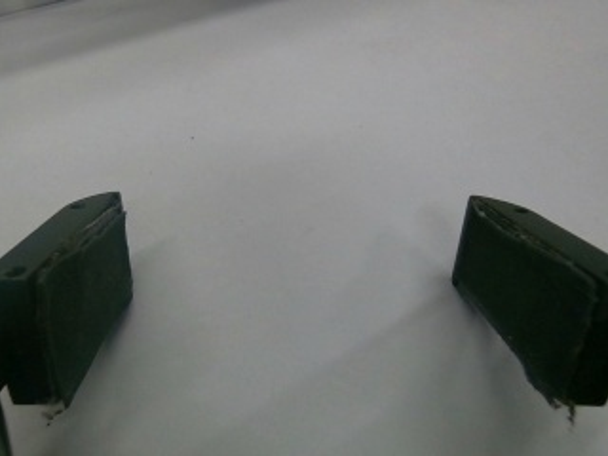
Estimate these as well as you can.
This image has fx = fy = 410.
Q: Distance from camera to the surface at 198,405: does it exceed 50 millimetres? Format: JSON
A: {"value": true}
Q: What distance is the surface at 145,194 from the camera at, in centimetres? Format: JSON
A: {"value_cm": 11.5}
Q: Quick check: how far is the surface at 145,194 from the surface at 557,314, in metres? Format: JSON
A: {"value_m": 0.100}
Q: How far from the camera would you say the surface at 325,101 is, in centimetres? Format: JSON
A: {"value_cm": 14.4}
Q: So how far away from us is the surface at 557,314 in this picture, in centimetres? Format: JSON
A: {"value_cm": 6.6}
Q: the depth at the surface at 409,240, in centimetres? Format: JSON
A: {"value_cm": 11.5}
